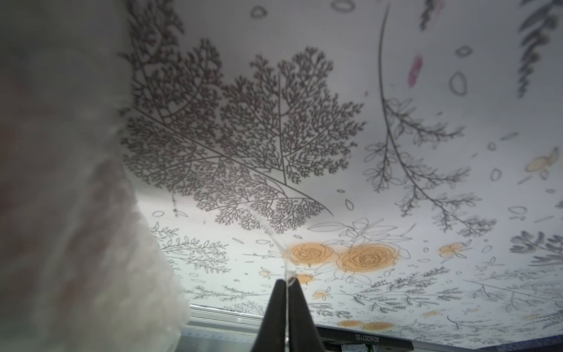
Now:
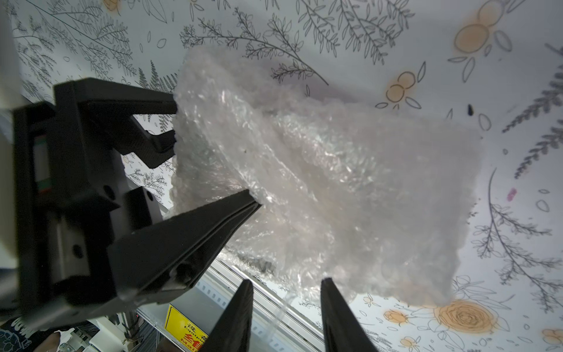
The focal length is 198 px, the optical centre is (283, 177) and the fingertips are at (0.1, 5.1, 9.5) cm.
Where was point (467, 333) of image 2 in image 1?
[372, 271]
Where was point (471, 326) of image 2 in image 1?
[375, 264]
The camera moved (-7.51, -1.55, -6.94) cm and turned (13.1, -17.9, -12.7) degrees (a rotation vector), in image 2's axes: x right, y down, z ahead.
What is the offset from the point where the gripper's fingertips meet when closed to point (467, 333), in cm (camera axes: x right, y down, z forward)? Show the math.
In image 1: (372, 271)
Lens distortion: small
With the camera's turn undone = (372, 271) rotated by (-13.1, 17.9, 12.7) degrees = (448, 403)
Disparity in y = 403 − 333 = 70 px
Pixels from centre = 403 − 177 = 226 px
Depth = (focal length × move down − pixels from centre × move ahead) ÷ disparity = (198 × (-1.55) − 226 × (-6.94)) ÷ 70 = (-306.9 − (-1568.44)) ÷ 70 = 1261.54 ÷ 70 = 18.0 cm
Right of the camera ≈ 16.8 cm
Down from the camera ≈ 13.3 cm
Offset = (right, down, depth) − fingertips = (16.8, 13.3, 18.0) − (0.1, 5.1, 9.5) = (16.7, 8.2, 8.5) cm
If I closed now, would that point be between the fingertips? no
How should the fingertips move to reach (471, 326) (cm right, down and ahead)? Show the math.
In image 1: (375, 264)
Lens distortion: small
With the camera's turn undone = (375, 264) rotated by (-13.1, 17.9, 12.7) degrees = (454, 393)
Disparity in y = 393 − 326 = 67 px
Pixels from centre = 393 − 177 = 216 px
Depth = (focal length × move down − pixels from centre × move ahead) ÷ disparity = (198 × (-1.55) − 216 × (-6.94)) ÷ 67 = (-306.9 − (-1499.04)) ÷ 67 = 1192.14 ÷ 67 = 17.8 cm
Right of the camera ≈ 17.0 cm
Down from the camera ≈ 12.6 cm
Offset = (right, down, depth) − fingertips = (17.0, 12.6, 17.8) − (0.1, 5.1, 9.5) = (16.9, 7.5, 8.3) cm
If I closed now, would that point be between the fingertips? no
